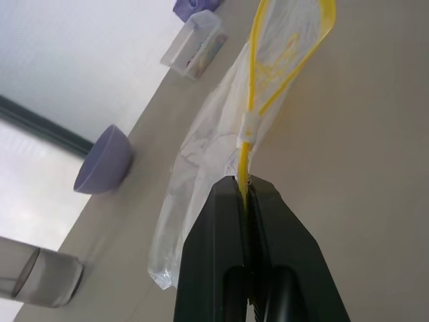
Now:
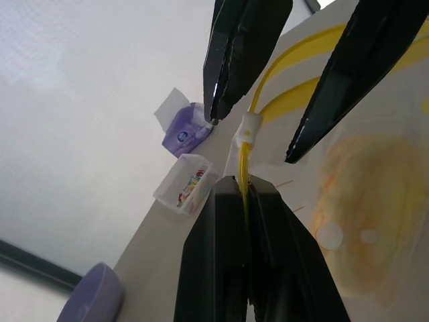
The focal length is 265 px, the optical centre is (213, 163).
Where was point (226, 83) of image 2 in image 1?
moved
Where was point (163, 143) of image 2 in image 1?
[174, 10]
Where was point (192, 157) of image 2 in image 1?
[201, 16]
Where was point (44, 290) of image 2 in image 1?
[71, 157]
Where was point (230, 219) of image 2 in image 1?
on the gripper
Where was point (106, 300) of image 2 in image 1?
[117, 156]
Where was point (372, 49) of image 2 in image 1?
moved
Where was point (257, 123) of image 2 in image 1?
moved
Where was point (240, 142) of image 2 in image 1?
moved
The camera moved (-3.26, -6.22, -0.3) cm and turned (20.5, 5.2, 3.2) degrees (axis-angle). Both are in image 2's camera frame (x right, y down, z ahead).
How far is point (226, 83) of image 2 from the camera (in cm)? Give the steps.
Same point in image 1: it moved, so can't triangulate
Depth by eye ≈ 9.0 cm
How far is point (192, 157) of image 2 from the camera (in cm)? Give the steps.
Same point in image 1: (201, 16)
Lens distortion: small
With the camera's turn undone = (201, 16) rotated by (-20.5, -5.2, -3.2) degrees = (174, 124)
Parallax in y = 124 - 157 = -33 px
Pixels from centre = 124 - 163 = -39 px
Depth = (focal length · move down - pixels from centre · move ahead) / parallax = (265 · (-6.22) - (-39) · (-0.3)) / (-33) = (-1648.3 - 11.7) / (-33) = -1660 / (-33) = 50.3 cm
